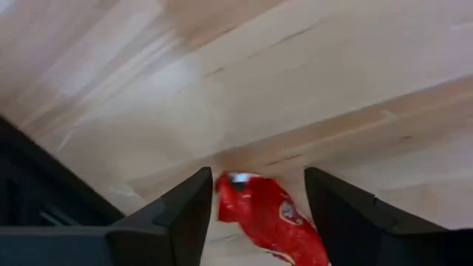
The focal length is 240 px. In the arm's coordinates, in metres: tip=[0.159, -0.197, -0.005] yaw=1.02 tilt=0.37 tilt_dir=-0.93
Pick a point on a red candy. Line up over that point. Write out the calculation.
Red candy: at (270, 217)
Going straight down, the gripper lands at: (260, 177)
Gap right in the picture ≈ 0.006 m
Gap up in the picture ≈ -0.012 m
Picture right, in the arm's axes = (cos(yaw), sin(yaw)) = (cos(1.02), sin(1.02)) = (0.523, 0.852)
Picture up, in the arm's axes = (-sin(yaw), cos(yaw)) = (-0.852, 0.523)
Move = gap right × picture right + gap up × picture up = 0.006 × (0.523, 0.852) + (-0.012) × (-0.852, 0.523) = (0.013, -0.001) m
Target = tip + move = (0.159, -0.197) + (0.013, -0.001) = (0.172, -0.198) m
Distance to move = √(0.013² + (-0.001)²) = 0.013 m
Already lined up (within 0.02 m)? 0.013 < 0.02, so yes
